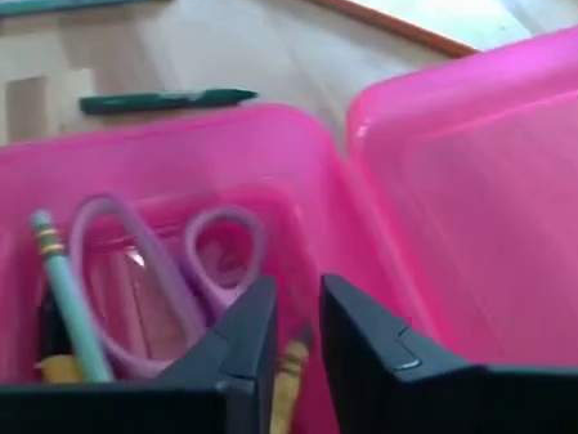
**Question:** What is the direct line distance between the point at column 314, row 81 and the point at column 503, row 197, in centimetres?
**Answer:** ~11.2 centimetres

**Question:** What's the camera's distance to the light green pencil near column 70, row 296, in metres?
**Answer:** Estimated at 0.128 metres.

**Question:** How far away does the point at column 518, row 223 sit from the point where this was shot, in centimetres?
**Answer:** The camera is 19.6 centimetres from the point at column 518, row 223.

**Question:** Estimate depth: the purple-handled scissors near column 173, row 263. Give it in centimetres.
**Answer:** The depth is 15.5 centimetres.

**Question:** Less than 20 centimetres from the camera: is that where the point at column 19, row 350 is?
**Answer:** Yes

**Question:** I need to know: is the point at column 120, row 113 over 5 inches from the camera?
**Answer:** Yes

